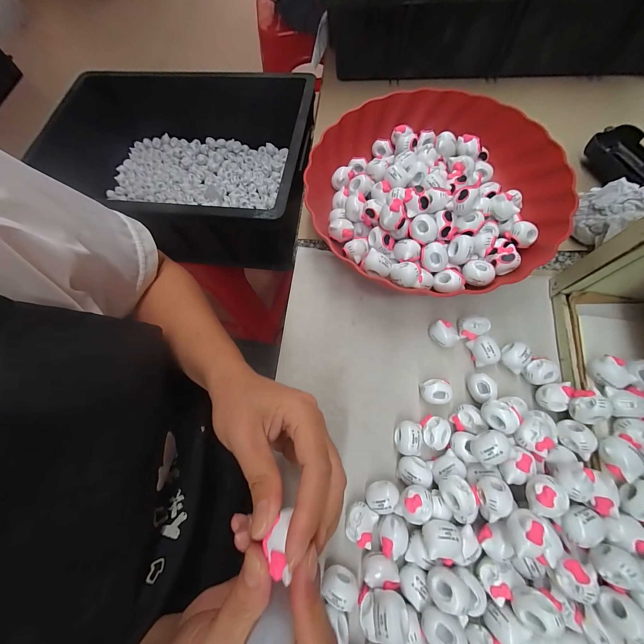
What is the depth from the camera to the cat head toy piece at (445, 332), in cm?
25.3
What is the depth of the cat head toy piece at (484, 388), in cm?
23.6
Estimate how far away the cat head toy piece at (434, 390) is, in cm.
23.7
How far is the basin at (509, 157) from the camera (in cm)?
28.4
